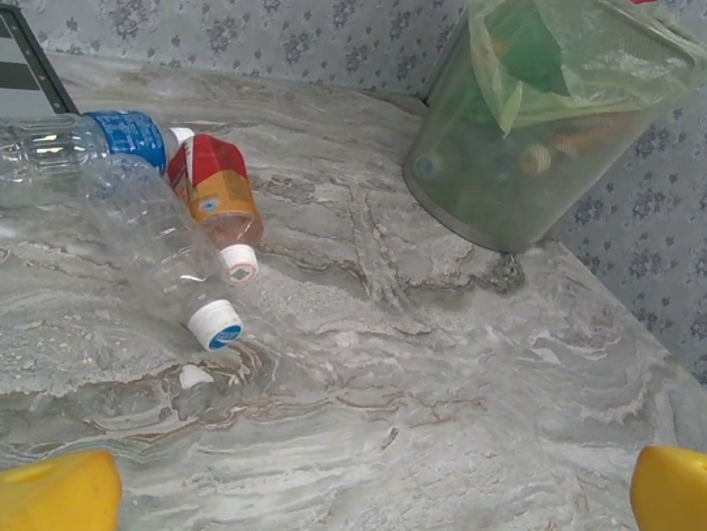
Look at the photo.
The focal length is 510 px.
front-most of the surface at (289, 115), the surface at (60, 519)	the surface at (60, 519)
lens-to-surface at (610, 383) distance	21 inches
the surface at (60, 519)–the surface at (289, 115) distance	25 inches
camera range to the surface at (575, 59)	18 inches
